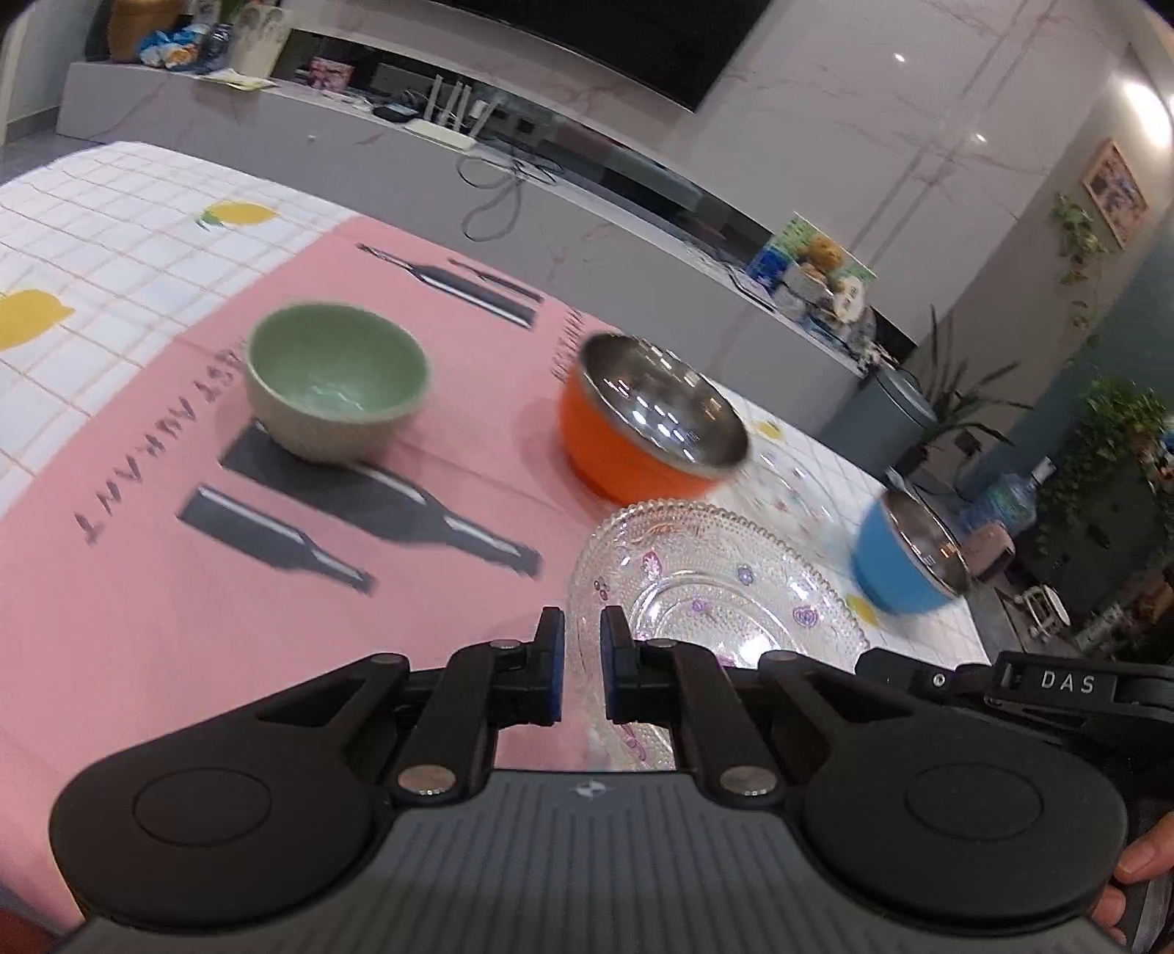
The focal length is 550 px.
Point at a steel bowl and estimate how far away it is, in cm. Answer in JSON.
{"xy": [642, 395], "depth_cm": 37.7}
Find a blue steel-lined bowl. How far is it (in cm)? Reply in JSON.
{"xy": [907, 561], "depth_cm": 39.4}
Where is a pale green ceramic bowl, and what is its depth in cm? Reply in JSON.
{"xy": [336, 376], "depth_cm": 28.4}
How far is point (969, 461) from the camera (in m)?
2.15
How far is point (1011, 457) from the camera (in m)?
2.06
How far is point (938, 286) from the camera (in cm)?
163.3
